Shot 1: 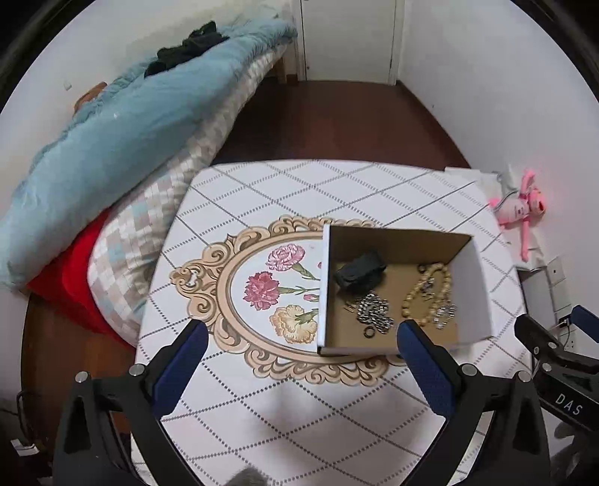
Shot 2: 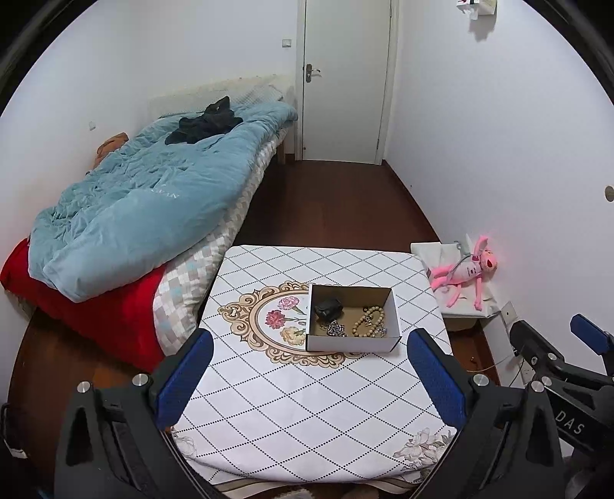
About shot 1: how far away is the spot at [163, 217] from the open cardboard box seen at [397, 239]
37.2 cm
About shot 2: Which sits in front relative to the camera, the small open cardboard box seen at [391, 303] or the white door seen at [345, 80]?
The small open cardboard box
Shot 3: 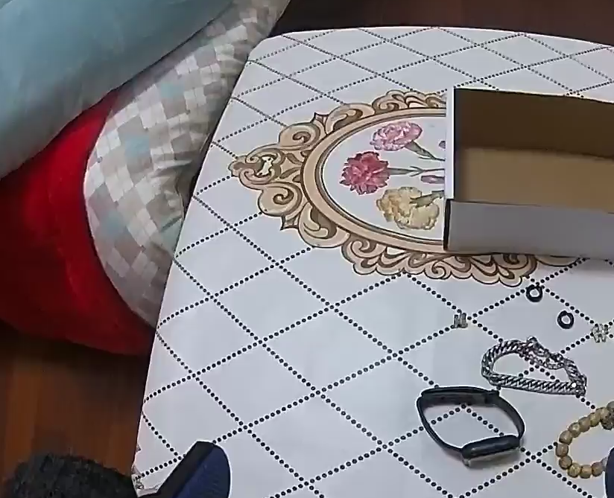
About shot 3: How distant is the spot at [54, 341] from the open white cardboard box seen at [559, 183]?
105.9 cm
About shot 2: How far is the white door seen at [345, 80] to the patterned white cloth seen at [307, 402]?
235.5 cm
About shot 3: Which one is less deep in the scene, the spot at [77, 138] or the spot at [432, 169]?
The spot at [432, 169]
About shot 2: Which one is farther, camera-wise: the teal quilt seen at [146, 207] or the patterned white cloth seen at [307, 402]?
The teal quilt
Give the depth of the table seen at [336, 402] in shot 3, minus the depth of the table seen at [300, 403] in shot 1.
11.2 cm
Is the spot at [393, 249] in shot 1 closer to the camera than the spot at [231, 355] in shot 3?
Yep
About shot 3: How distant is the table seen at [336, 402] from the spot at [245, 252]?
15.2 cm
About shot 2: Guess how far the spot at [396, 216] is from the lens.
160.0 cm
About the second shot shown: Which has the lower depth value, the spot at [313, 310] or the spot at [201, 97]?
The spot at [313, 310]
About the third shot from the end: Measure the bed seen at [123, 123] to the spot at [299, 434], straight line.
53.1 cm
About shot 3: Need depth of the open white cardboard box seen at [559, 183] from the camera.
35.3 cm
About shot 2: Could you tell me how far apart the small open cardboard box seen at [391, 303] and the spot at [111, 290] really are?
66.0 cm
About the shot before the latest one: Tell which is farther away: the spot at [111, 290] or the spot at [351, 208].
The spot at [351, 208]
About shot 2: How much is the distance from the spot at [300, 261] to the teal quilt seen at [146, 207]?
43.7 cm
